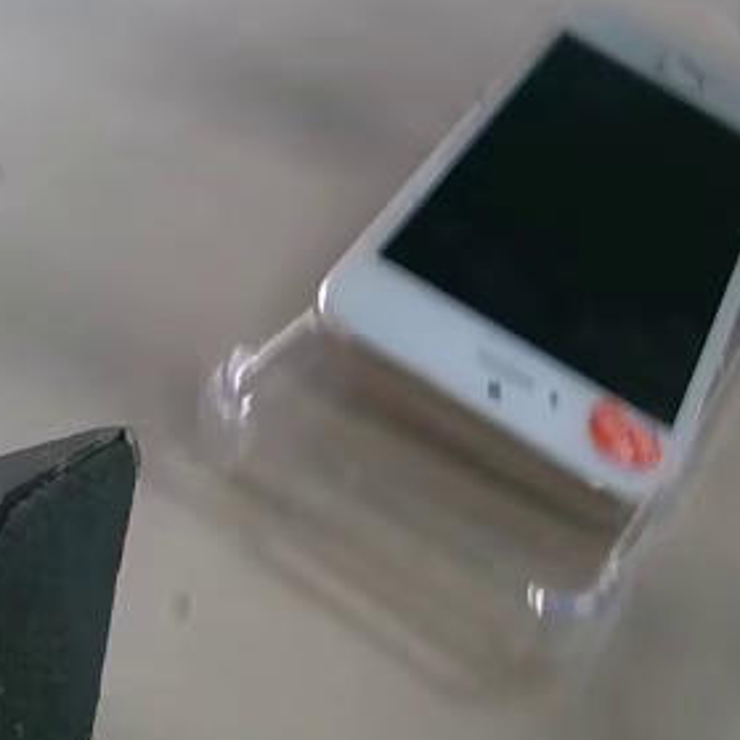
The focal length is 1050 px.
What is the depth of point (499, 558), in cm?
13.6
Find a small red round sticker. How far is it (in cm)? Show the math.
Location: (624, 438)
Edge pixels: (592, 413), (656, 465)
Size in the image = sqrt((656 - 592)^2 + (465 - 413)^2) = 82 px
Actual size ≈ 1.2 cm
Distance from the camera = focal length * actual size / size in the image = 1050 * 1.2 / 82 = 15.4 cm
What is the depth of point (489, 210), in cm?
17.5
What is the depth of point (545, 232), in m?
0.176
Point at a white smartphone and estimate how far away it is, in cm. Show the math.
Location: (558, 266)
Edge pixels: (440, 147), (730, 324)
Size in the image = sqrt((730 - 440)^2 + (324 - 147)^2) = 340 px
Actual size ≈ 5.8 cm
Distance from the camera = focal length * actual size / size in the image = 1050 * 5.8 / 340 = 17.9 cm
